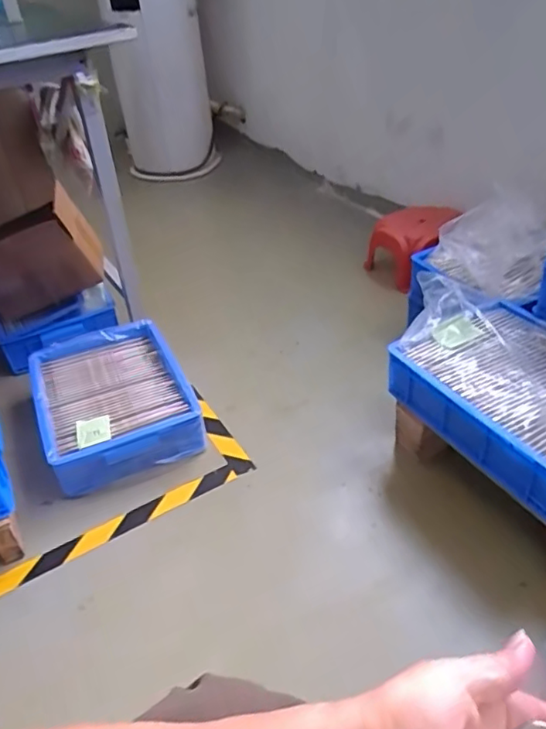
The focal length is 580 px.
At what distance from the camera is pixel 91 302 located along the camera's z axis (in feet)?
5.200

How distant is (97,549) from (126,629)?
0.171m

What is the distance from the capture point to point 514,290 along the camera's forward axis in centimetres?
129.4

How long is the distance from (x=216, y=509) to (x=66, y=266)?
81.0 centimetres

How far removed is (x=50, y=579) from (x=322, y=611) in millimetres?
490

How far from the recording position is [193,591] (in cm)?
103.2

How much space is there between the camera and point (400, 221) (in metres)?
1.782

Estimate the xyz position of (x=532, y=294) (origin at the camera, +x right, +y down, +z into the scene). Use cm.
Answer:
(56.5, -15.2, 126.4)

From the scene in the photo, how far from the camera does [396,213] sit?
1796 millimetres

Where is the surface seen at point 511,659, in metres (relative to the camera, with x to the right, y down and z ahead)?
(0.134, 0.166, 0.326)

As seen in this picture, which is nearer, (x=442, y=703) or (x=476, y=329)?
(x=442, y=703)

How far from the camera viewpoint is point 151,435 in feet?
3.906

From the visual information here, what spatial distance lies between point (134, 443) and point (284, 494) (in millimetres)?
322

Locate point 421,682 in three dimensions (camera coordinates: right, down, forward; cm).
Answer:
(7.9, 16.9, 30.9)

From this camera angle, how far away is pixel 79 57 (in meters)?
1.253

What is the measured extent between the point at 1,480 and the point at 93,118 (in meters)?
0.844

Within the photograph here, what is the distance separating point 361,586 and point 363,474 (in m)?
0.224

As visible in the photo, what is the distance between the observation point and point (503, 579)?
3.295ft

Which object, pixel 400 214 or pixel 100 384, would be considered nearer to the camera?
pixel 100 384

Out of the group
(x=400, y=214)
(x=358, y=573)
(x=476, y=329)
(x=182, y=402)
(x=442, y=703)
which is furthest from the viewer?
(x=400, y=214)

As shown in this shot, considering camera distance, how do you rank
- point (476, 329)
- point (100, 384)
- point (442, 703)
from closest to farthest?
1. point (442, 703)
2. point (476, 329)
3. point (100, 384)

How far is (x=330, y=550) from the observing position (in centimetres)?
107.0

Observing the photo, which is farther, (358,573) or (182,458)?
(182,458)
